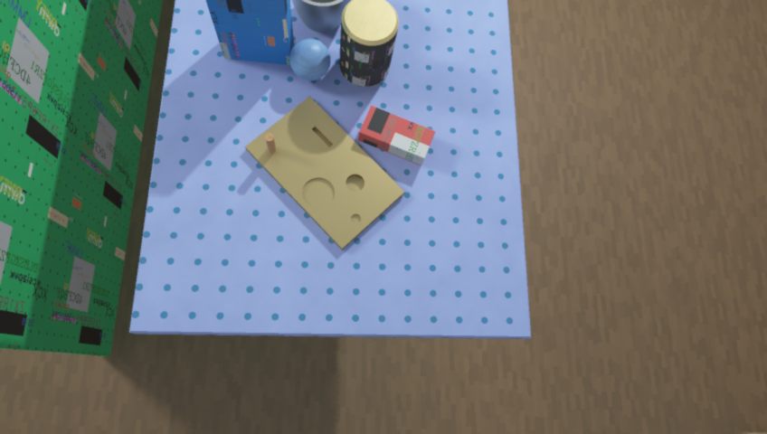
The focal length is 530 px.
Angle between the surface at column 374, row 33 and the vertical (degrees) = 90
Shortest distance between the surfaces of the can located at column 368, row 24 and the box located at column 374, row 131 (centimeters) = 4.2
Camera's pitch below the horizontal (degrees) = 73
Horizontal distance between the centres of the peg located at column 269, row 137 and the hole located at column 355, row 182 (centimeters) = 12.2
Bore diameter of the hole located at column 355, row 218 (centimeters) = 1.4
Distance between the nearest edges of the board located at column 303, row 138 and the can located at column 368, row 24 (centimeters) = 6.0
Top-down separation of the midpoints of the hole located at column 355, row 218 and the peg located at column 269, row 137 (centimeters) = 14.9
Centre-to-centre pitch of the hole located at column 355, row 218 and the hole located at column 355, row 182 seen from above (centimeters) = 5.1
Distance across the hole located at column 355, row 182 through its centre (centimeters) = 2.5
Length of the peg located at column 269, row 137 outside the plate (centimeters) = 3.8
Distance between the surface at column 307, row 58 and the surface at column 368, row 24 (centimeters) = 9.8
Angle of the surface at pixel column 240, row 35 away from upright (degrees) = 0
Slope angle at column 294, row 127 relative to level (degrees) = 0
